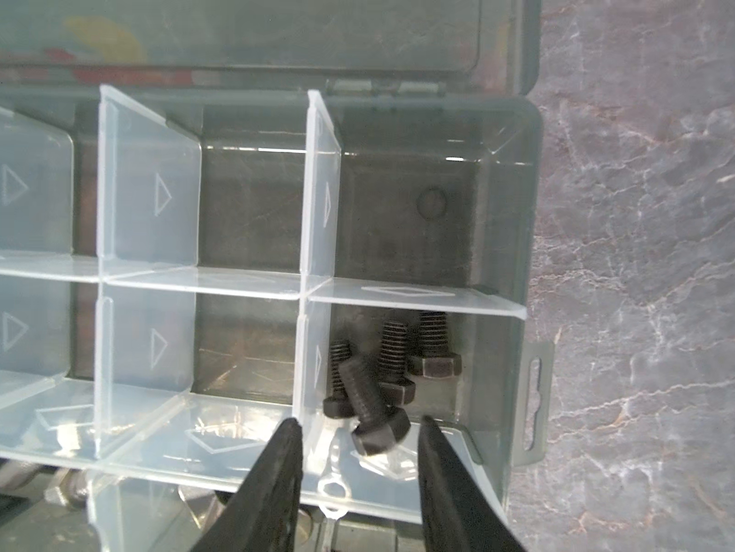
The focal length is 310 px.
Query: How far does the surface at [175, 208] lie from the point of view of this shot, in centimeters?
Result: ~13.9 centimeters
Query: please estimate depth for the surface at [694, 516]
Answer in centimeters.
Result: ~15.6 centimeters
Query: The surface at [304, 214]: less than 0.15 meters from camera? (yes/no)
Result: Yes
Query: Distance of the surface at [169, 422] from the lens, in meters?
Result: ~0.139 meters
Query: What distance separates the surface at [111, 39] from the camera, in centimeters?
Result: ~15.7 centimeters
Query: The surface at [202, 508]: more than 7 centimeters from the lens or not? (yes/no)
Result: Yes
